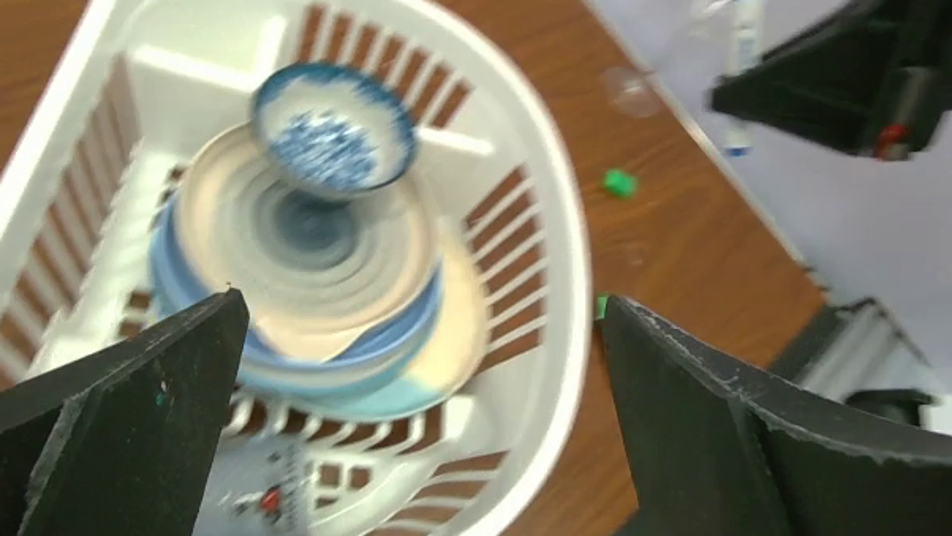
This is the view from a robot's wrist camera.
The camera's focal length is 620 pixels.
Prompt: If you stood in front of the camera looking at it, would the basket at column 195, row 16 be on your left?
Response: No.

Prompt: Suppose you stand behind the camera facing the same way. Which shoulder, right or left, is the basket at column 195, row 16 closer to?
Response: Left.

